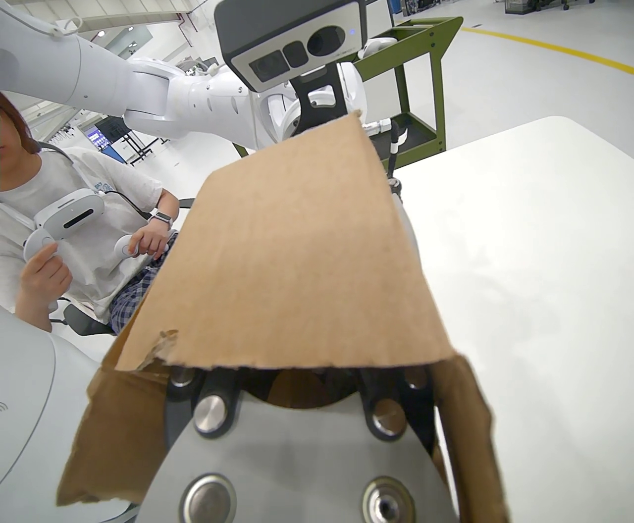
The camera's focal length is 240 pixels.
farther of the spot at pixel x=180, y=59 and the spot at pixel x=141, y=89: spot at pixel x=180, y=59
depth at the spot at pixel x=530, y=36 (metres): 1.9
depth margin the spot at pixel x=424, y=79 over the spot at pixel x=364, y=371 (metres): 2.1
